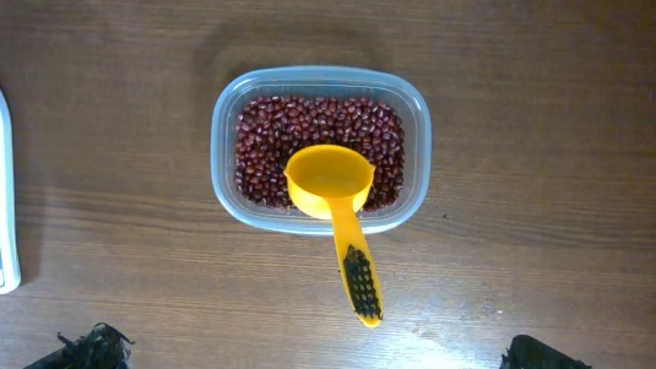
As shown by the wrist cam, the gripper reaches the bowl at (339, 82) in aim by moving up.
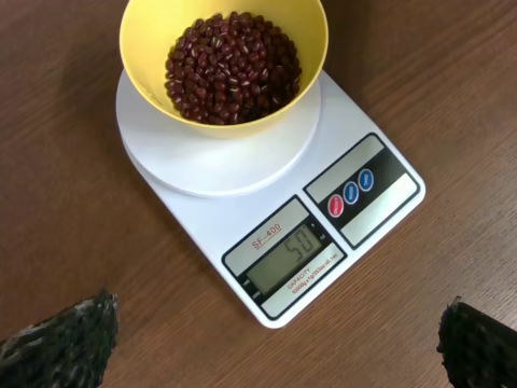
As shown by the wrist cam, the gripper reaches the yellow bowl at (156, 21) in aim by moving up.
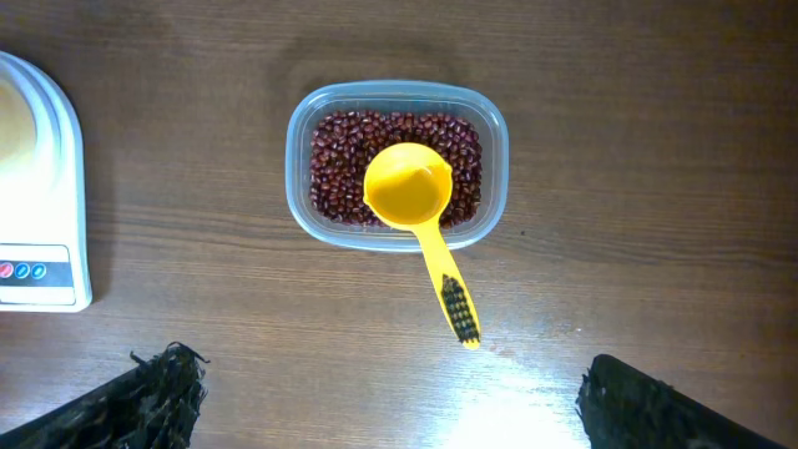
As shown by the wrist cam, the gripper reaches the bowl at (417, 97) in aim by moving up.
